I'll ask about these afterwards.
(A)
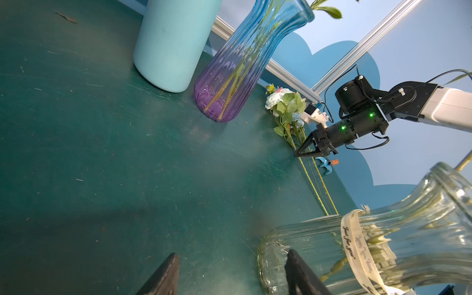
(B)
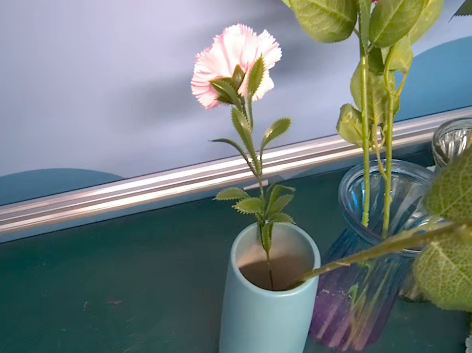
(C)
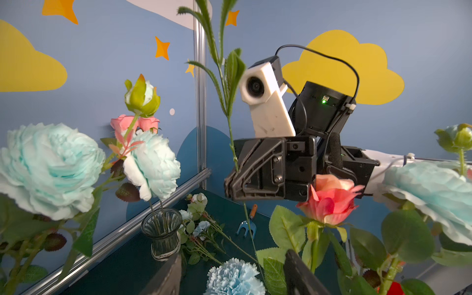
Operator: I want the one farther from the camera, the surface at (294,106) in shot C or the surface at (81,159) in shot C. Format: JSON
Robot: {"estimate": "surface at (294,106) in shot C"}
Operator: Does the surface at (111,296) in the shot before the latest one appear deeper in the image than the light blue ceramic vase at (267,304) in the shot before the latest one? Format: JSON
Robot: {"estimate": true}
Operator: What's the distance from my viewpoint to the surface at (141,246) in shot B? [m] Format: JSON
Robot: {"estimate_m": 0.507}
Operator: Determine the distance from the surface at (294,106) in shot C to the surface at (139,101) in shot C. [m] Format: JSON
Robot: {"estimate_m": 0.206}
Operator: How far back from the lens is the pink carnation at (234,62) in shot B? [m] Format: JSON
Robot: {"estimate_m": 0.263}
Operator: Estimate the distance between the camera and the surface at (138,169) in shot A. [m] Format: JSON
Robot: {"estimate_m": 0.193}
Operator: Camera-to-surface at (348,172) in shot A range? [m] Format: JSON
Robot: {"estimate_m": 0.658}
